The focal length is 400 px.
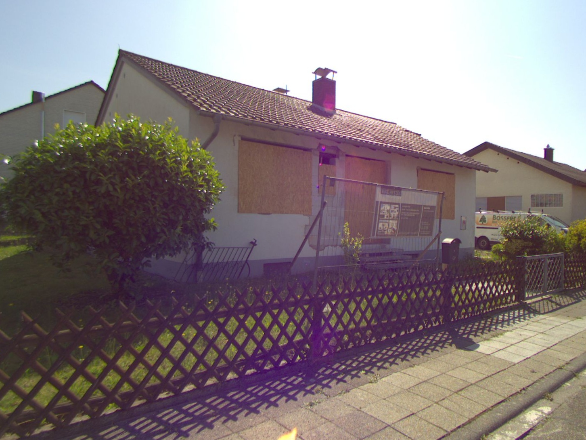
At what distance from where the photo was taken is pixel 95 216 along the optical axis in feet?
16.6

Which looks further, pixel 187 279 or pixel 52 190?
pixel 187 279

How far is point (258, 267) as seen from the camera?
30.4 feet

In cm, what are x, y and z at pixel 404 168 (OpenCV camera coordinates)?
(355, -156, 1259)

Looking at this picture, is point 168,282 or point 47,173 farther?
point 168,282

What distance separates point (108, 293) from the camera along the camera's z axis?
6.46m

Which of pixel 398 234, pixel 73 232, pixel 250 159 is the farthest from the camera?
pixel 250 159

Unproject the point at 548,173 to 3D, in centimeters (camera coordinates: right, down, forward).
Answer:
(1519, -264, 2326)

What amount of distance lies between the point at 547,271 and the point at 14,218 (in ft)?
33.4

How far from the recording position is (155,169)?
212 inches

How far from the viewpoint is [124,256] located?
17.3ft

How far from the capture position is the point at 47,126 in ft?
85.9

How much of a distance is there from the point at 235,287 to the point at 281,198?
3.11 metres

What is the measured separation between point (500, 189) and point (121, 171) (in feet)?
84.4

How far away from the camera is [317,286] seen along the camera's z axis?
7452 millimetres

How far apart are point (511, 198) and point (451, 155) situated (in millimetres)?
14354

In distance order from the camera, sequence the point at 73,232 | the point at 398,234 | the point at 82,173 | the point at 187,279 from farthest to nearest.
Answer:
the point at 187,279, the point at 398,234, the point at 82,173, the point at 73,232

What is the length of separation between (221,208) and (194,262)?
1.26m

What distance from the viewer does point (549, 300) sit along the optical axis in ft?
24.4

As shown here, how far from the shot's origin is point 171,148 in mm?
5663

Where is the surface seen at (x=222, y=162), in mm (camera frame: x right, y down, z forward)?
(-1522, -1191, 8725)

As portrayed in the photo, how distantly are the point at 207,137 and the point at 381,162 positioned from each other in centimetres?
605
